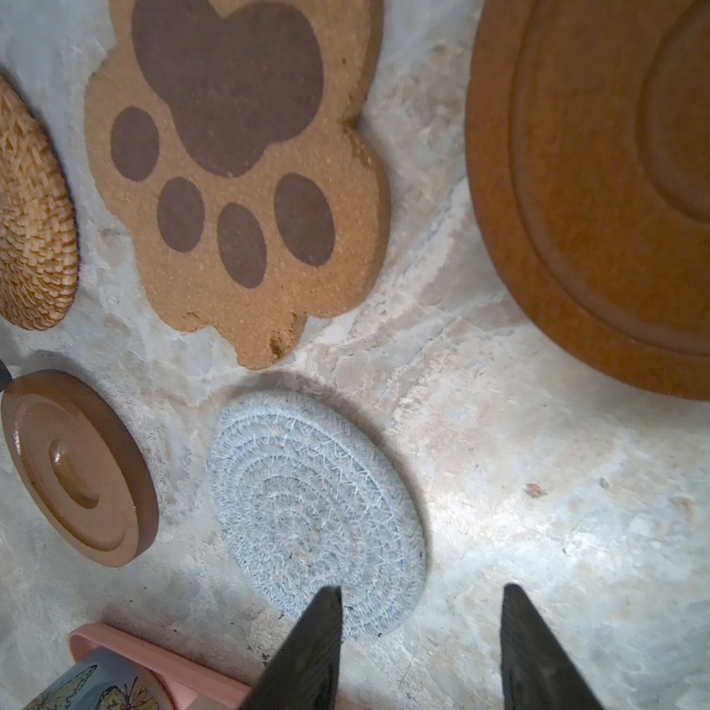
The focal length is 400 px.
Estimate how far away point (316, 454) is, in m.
0.147
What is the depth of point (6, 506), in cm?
28.8
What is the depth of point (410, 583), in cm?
14.7
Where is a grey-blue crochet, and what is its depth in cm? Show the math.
Location: (316, 513)
Opposite edges: (237, 399), (390, 628)
Size in the image = √((390 - 237)² + (628 - 399)²) = 275 px
Physical size ≈ 10.4 cm
Distance from the camera = focal length · physical size / size in the image = 400 · 10.4 / 275 = 15.1 cm
